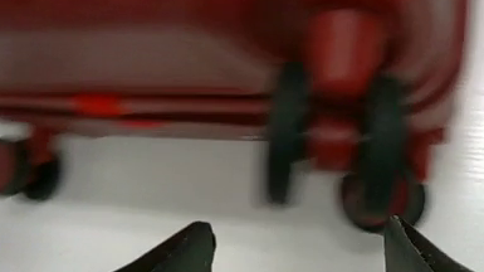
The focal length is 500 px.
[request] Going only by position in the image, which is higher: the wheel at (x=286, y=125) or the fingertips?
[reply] The wheel at (x=286, y=125).
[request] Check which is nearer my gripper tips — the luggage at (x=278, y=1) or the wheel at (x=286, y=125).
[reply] The wheel.
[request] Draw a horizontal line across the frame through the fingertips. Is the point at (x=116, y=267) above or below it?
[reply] Below.
